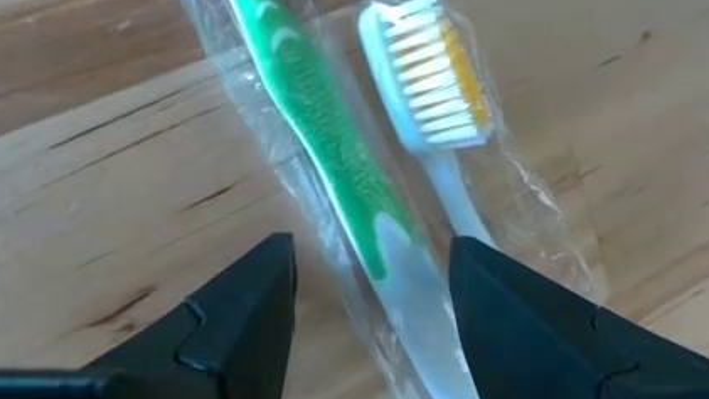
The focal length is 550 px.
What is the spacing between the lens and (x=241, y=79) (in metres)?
0.100

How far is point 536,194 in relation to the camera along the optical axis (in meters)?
0.129

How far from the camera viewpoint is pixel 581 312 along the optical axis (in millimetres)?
74

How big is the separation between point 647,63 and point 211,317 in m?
0.119

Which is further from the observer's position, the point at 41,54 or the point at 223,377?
the point at 41,54

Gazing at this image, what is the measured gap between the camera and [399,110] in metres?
0.105

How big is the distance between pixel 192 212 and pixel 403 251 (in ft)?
0.135

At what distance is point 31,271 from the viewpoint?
0.308 ft

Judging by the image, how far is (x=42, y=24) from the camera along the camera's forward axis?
0.284ft

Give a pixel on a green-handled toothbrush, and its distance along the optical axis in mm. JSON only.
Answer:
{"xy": [307, 132], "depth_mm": 99}

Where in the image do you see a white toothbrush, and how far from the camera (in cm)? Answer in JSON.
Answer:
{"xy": [433, 98], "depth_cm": 10.3}

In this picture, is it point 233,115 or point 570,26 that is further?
point 570,26

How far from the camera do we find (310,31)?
102mm

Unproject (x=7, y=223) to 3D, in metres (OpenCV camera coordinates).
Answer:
(-0.060, 0.004, 0.091)

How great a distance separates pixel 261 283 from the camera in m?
0.080

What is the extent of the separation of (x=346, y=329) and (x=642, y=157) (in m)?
0.084

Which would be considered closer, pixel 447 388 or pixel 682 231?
pixel 447 388

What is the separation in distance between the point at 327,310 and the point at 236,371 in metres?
0.055

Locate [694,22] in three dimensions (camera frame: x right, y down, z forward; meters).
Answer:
(0.083, -0.043, 0.135)
